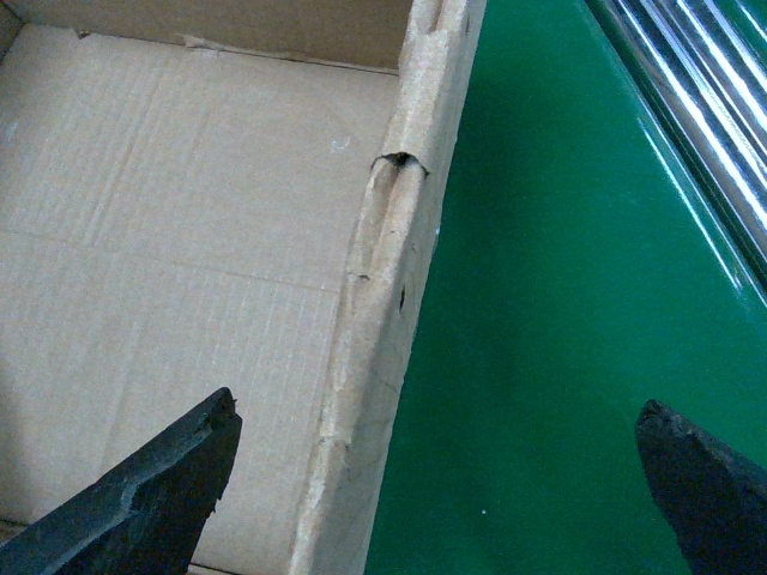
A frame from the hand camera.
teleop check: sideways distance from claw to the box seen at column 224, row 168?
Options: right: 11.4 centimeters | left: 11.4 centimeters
left: 11.4 centimeters
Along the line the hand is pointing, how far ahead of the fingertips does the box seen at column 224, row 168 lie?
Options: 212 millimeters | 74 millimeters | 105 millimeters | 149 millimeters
212 millimeters
